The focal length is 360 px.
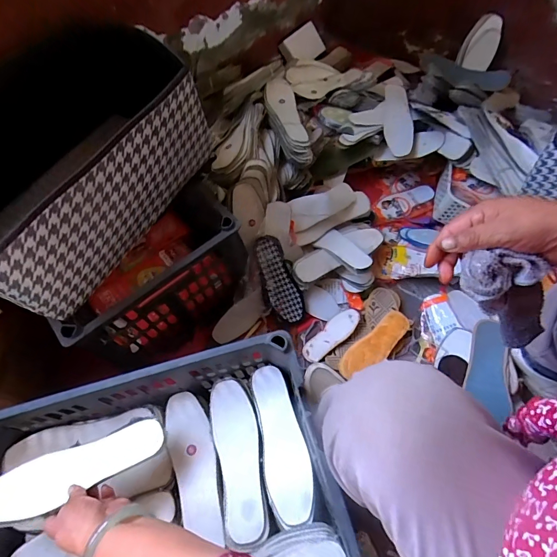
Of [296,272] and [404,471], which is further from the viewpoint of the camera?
[296,272]

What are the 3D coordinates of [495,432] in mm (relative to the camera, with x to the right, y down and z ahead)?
(172, 122, 288)

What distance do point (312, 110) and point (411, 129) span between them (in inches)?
10.28

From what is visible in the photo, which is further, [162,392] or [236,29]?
[236,29]

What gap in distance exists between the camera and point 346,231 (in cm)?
85.2

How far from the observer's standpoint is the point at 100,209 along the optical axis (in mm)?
510

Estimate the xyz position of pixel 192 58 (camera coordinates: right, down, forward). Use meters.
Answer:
(-0.244, -0.621, 1.022)

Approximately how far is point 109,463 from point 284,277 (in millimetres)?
465

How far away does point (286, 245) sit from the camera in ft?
2.628

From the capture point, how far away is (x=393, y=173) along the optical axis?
1.035m

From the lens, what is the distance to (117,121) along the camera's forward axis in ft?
2.678

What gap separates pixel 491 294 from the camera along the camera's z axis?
32.7 cm

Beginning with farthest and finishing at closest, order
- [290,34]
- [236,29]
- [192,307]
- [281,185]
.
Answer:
[290,34]
[236,29]
[281,185]
[192,307]

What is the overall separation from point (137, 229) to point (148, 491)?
16.22 inches

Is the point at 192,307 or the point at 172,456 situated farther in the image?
the point at 192,307

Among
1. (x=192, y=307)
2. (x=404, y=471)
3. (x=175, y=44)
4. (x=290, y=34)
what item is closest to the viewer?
(x=404, y=471)

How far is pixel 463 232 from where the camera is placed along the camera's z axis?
349mm

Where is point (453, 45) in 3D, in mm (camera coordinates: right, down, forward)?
(519, -692, 1074)

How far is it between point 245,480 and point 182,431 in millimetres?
124

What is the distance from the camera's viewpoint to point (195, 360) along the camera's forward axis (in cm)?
52.2

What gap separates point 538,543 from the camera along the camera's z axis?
0.212 metres

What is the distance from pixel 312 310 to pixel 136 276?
414 mm

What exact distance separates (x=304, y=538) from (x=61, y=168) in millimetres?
778
